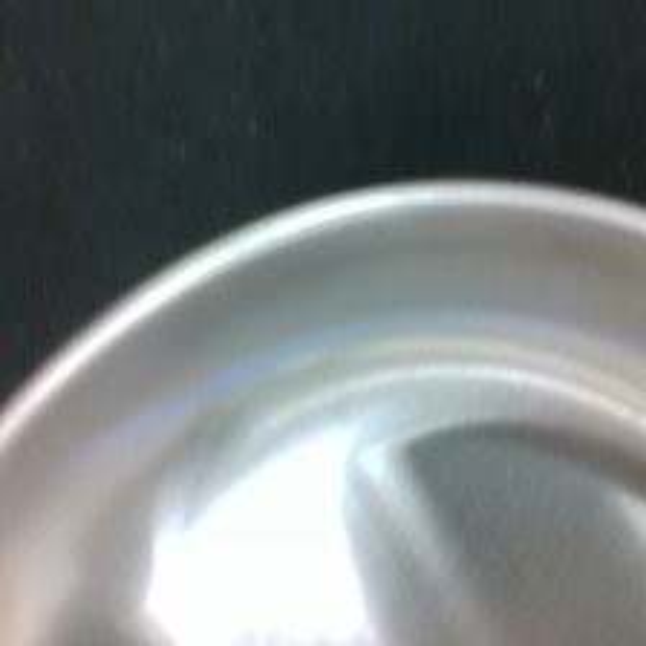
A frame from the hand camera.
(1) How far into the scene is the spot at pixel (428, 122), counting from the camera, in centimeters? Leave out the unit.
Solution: 9.3
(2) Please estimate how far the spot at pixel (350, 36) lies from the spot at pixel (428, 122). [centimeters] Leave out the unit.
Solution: 1.3
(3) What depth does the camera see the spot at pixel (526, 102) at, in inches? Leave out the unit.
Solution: 3.7
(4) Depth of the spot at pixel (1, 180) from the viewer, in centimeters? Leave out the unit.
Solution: 9.4
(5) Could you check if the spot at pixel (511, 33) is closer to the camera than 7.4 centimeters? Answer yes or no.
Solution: No.
